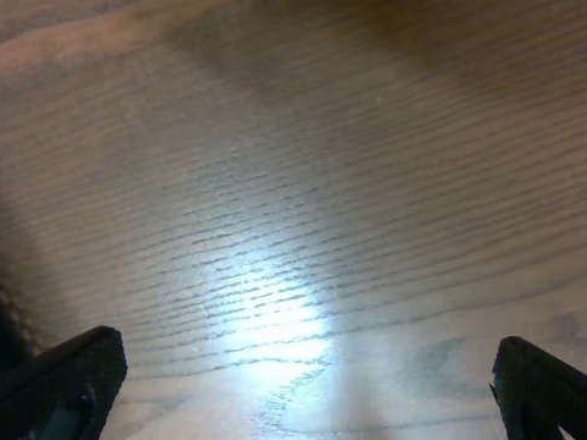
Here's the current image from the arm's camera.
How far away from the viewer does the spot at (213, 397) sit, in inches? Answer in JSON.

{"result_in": 9.1}

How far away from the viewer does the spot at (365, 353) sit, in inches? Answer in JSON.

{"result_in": 8.4}

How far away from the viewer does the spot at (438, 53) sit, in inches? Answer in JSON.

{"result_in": 6.5}

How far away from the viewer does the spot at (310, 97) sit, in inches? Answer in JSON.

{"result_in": 6.9}

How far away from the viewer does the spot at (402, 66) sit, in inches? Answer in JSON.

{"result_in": 6.6}

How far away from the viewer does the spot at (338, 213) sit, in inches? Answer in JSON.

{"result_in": 7.5}

